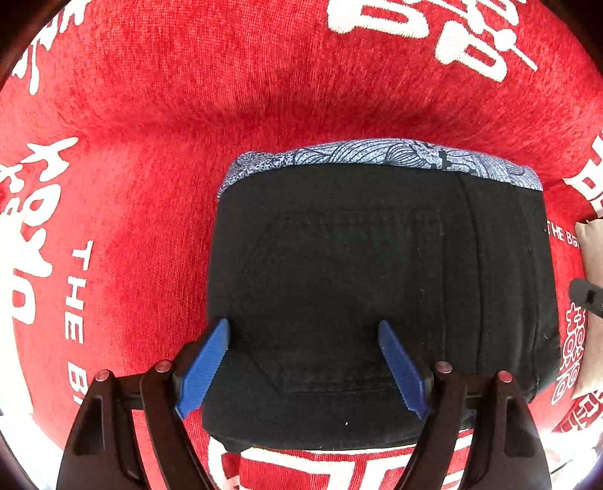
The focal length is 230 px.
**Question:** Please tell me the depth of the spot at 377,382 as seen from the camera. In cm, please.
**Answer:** The spot at 377,382 sits about 9.9 cm away.

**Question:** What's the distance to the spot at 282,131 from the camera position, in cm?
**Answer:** Approximately 20.0 cm.

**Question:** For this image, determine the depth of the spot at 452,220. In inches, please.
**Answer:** Maybe 4.3 in.

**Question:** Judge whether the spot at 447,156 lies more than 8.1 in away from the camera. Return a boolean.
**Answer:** false

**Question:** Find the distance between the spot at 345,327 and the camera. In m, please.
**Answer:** Close to 0.107 m.

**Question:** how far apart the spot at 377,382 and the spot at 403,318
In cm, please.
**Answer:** Straight line: 3.5 cm.

